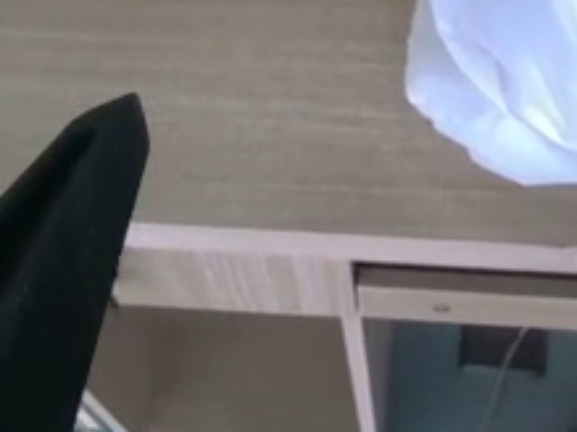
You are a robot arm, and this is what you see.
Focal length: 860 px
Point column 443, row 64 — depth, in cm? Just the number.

43

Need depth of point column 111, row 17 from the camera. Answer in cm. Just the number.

53

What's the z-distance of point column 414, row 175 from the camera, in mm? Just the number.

452

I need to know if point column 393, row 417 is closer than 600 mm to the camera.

nope

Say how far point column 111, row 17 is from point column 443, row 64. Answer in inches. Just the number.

8

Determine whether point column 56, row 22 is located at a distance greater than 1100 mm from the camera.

nope

